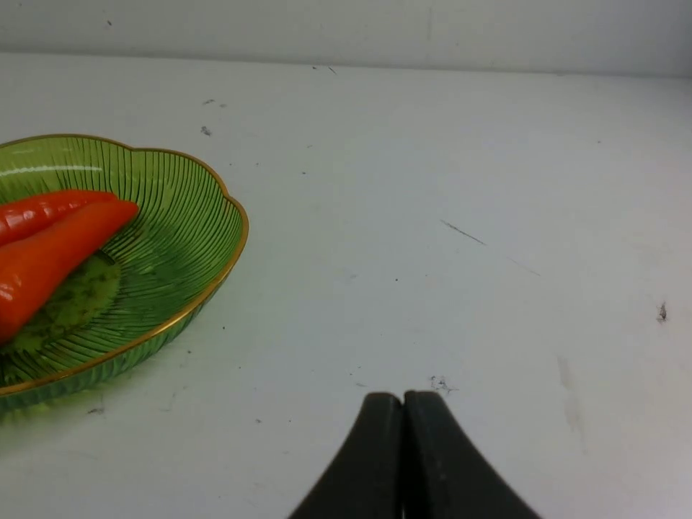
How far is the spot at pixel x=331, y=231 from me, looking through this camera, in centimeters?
44.9 centimeters from the camera.
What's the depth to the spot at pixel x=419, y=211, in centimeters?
It's about 47.9 centimeters away.
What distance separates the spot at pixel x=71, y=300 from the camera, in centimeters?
Estimated at 37.6 centimeters.
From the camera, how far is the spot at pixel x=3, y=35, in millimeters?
It's about 700 millimeters away.
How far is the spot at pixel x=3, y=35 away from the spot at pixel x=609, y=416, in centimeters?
About 76.2 centimeters, straight-line.
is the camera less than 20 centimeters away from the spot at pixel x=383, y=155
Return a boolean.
false
